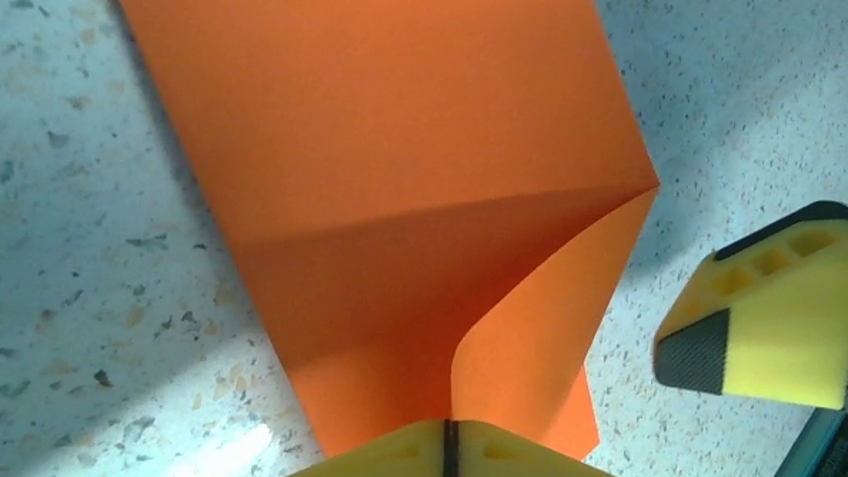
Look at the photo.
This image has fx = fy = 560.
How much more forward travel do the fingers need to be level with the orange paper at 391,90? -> 0.064 m
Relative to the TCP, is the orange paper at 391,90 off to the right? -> No
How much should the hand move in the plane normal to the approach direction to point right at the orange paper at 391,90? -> Left 0.015 m; up 0.046 m
